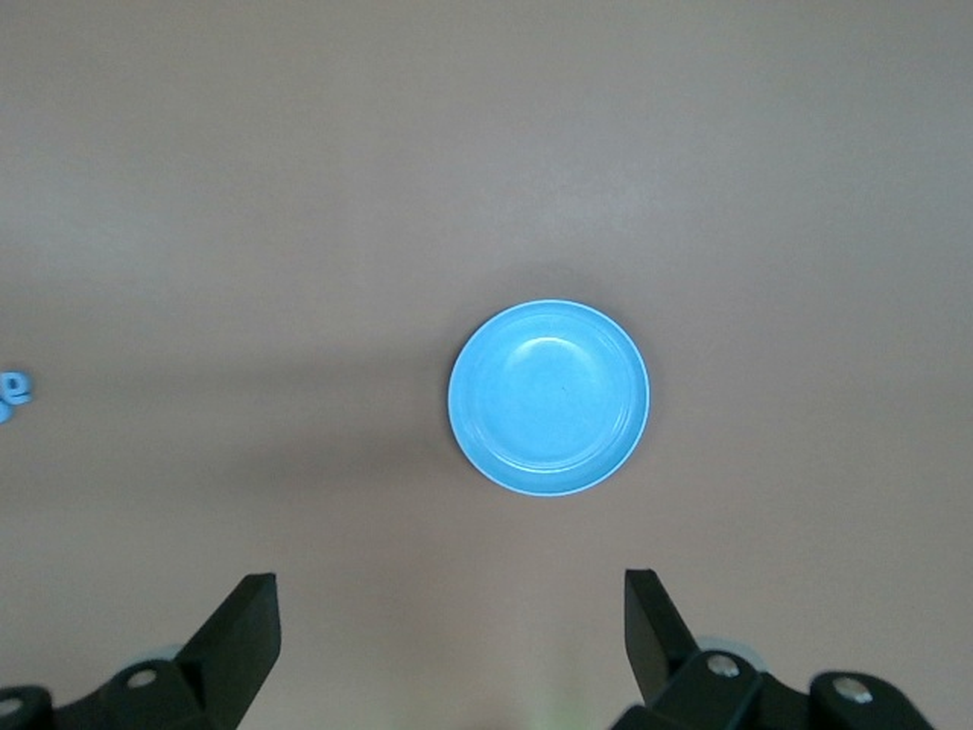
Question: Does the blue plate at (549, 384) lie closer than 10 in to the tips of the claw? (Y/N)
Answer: N

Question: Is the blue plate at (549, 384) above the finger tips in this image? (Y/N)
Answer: Y

